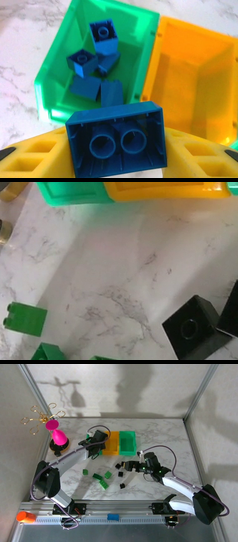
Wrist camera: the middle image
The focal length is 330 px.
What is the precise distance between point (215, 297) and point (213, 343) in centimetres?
3.9

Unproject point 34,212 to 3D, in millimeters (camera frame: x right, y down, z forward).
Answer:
(-118, -81, 490)

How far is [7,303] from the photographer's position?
0.461 metres

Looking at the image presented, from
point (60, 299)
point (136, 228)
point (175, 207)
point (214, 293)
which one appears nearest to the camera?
point (214, 293)

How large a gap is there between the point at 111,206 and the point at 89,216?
0.036 meters

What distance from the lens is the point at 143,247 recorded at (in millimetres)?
292

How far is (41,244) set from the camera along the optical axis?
1.444 feet

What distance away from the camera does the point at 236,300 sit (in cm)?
18.1

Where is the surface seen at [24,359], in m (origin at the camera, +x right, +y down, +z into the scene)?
(-0.109, 0.103, 0.380)

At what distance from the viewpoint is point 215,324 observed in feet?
0.625

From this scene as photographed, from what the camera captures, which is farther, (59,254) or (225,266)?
(59,254)

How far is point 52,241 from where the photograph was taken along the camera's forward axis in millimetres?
422

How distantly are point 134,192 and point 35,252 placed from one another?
22.0 centimetres

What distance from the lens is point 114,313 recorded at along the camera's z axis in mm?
291

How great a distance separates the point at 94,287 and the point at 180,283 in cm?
10.7

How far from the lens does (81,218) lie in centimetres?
38.7

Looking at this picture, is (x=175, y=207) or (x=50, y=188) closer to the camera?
(x=175, y=207)

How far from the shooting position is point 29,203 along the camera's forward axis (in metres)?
0.512

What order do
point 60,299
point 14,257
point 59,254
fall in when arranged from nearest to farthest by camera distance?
point 60,299 < point 59,254 < point 14,257

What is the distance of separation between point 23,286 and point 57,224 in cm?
9.3

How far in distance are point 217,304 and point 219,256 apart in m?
0.036

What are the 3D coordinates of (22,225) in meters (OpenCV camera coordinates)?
(-0.139, -0.065, 0.505)

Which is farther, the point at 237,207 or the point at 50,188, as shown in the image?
the point at 50,188
